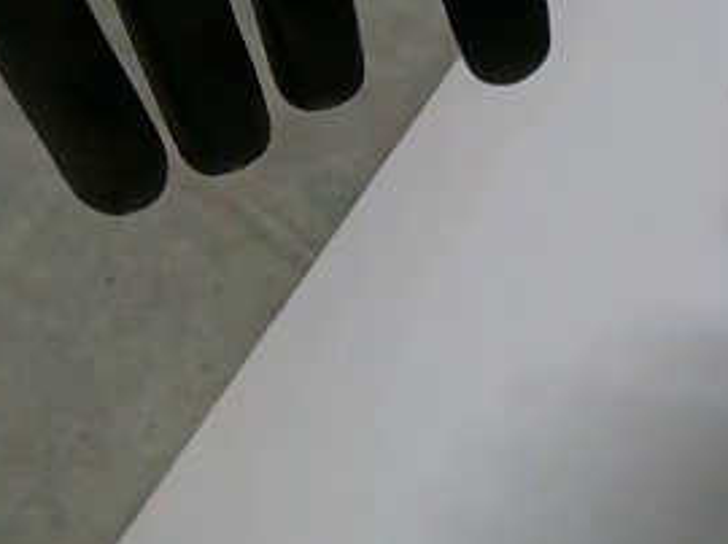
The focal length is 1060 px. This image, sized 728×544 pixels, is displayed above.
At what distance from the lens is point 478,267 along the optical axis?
1.352 ft

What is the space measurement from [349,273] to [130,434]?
0.155m

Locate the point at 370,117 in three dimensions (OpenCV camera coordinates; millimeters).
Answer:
(5, -92, 633)

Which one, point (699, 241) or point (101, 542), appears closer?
point (699, 241)

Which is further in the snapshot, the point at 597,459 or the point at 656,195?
the point at 656,195

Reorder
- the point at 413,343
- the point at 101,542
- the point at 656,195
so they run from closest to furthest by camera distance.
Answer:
1. the point at 656,195
2. the point at 413,343
3. the point at 101,542

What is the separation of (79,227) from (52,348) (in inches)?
2.60

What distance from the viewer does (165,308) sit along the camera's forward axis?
0.595 m

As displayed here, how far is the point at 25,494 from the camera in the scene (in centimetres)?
57.2

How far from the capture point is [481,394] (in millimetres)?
345

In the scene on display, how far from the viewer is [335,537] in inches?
14.47

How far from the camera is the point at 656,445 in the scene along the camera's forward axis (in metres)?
0.253

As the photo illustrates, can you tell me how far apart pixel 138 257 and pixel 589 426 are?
0.362 meters

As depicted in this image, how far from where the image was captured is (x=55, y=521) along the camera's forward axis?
1.893ft

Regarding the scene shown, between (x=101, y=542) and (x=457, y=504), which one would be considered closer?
(x=457, y=504)

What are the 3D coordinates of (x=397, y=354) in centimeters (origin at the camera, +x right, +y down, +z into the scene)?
(1.4, 3.3, 42.6)

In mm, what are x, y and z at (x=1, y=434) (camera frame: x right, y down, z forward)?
(-189, 86, 568)

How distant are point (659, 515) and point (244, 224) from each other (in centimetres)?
40.5

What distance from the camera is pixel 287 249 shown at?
61.8cm

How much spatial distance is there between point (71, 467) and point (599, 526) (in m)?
0.394

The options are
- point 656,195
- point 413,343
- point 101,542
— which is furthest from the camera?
point 101,542

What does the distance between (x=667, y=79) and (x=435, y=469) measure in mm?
167

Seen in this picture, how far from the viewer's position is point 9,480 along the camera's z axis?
0.569 m
